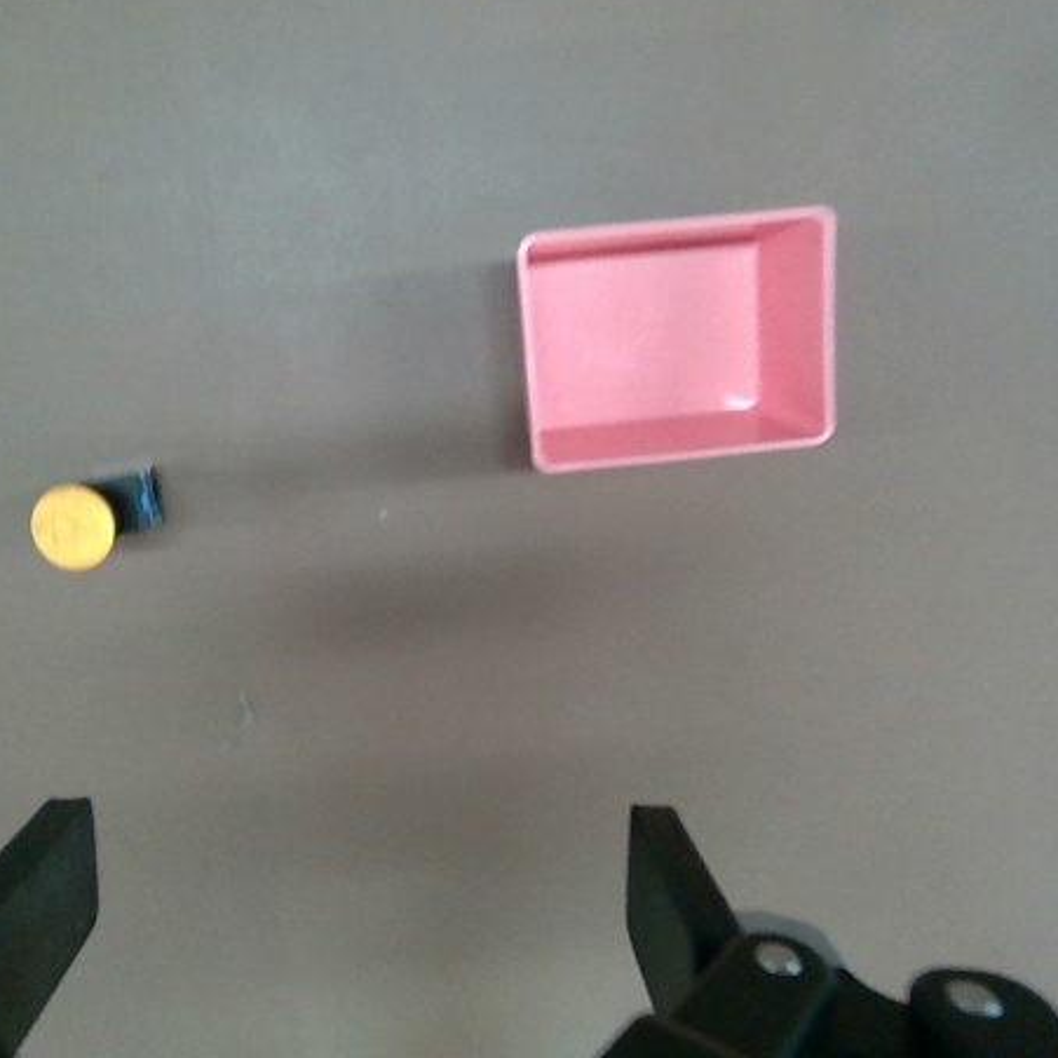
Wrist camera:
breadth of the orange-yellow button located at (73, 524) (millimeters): 38
